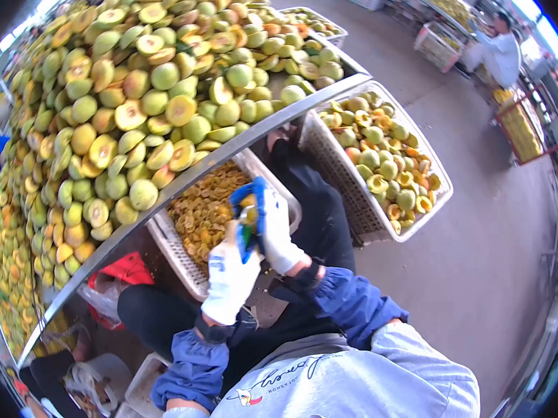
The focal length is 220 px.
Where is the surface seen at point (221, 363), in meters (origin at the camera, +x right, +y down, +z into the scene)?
(-0.093, 0.249, 0.271)

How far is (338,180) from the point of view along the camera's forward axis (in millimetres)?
718

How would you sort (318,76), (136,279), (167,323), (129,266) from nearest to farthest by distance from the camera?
1. (167,323)
2. (318,76)
3. (136,279)
4. (129,266)

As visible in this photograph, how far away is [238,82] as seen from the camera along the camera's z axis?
0.393 m

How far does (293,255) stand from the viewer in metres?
0.328

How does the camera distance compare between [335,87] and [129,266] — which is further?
[129,266]

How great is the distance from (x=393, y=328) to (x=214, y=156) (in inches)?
16.78

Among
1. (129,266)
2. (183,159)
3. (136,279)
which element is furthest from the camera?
(129,266)

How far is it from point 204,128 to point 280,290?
0.340 metres

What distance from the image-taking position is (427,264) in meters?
0.703

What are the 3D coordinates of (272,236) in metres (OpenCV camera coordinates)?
(-0.010, 0.041, 0.320)

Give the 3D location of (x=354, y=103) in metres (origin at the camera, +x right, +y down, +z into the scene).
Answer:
(0.269, -0.380, 0.669)

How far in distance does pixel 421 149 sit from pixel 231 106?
68.0 centimetres

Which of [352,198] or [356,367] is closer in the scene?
[356,367]

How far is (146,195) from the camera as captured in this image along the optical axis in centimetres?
32.8

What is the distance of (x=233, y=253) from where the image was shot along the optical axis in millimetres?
298

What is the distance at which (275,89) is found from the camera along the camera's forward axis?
0.522m

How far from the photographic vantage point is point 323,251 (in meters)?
0.459

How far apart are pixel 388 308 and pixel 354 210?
1.526 feet

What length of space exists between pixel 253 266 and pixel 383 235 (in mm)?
480

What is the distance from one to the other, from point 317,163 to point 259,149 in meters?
0.258

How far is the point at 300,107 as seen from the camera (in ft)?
1.355
